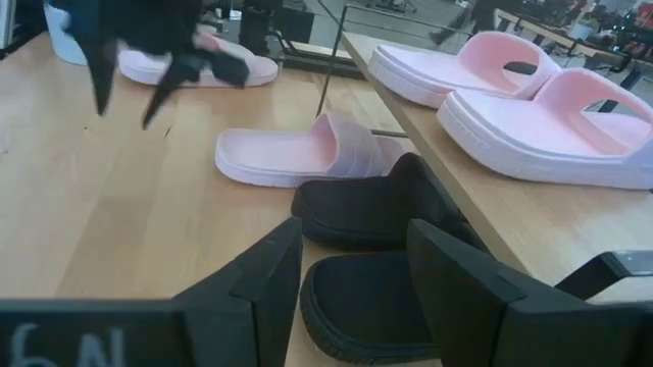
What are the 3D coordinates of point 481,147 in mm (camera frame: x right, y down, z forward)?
(106, -25, 229)

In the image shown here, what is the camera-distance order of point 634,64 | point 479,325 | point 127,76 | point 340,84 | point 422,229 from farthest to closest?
1. point 634,64
2. point 340,84
3. point 127,76
4. point 422,229
5. point 479,325

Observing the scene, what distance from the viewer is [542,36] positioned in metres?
3.212

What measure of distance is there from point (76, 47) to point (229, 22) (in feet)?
0.936

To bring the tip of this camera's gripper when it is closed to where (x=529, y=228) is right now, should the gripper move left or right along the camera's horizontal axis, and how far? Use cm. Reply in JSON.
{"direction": "right", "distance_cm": 10.8}

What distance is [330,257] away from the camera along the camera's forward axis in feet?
1.002

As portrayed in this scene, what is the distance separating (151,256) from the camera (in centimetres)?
30.1

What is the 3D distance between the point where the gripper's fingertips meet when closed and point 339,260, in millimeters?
203

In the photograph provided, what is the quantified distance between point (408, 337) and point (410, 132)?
0.167m

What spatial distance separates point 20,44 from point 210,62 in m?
0.445

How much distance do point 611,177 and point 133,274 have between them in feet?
1.300

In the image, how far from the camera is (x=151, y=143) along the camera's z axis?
416 mm

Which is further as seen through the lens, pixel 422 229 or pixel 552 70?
pixel 552 70

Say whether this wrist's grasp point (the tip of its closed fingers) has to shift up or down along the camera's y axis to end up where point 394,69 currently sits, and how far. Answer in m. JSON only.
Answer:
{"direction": "up", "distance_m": 0.126}

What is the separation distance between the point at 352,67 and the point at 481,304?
73.5 centimetres

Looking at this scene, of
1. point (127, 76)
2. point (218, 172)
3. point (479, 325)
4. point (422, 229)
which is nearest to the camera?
point (479, 325)

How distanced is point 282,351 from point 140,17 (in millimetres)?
272

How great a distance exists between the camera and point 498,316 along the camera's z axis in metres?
0.060

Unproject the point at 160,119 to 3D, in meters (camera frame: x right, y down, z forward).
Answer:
(-0.228, -0.088, 0.456)

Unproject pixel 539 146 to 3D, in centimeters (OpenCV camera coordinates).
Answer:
(14.6, -2.6, 22.8)

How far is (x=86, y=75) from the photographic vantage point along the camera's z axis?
1.622ft

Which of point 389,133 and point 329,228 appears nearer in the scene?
point 329,228

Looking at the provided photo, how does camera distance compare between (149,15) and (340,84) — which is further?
(340,84)

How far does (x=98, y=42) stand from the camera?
0.859 ft

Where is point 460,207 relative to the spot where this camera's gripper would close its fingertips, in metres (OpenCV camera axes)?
(0.076, -0.003, 0.107)

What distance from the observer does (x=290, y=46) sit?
2.417ft

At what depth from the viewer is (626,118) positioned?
26.6 cm
